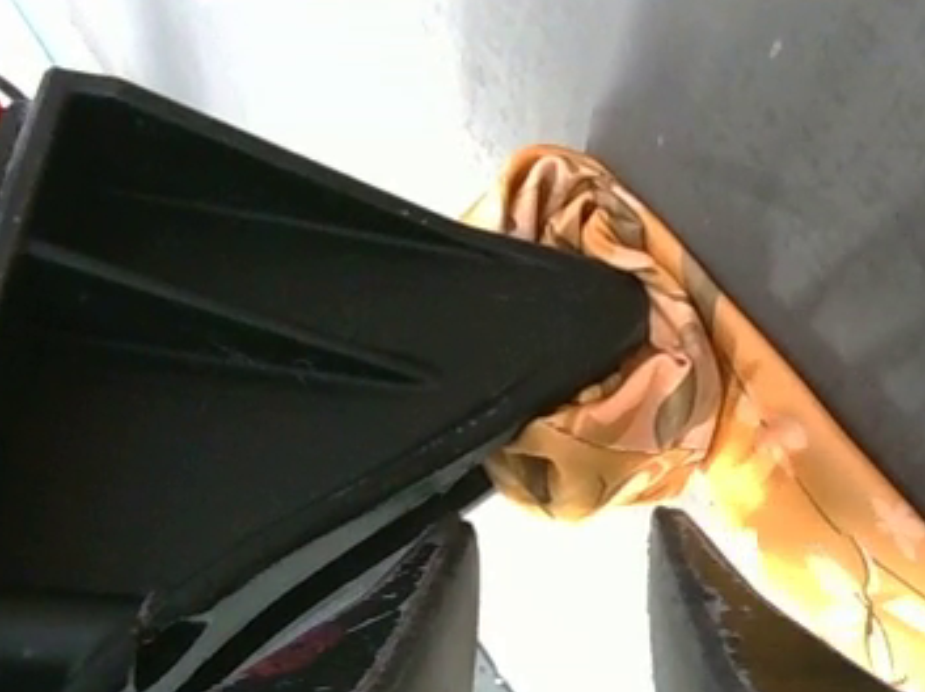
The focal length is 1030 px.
- fingertip-to-fabric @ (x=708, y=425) distance: 2.6 cm
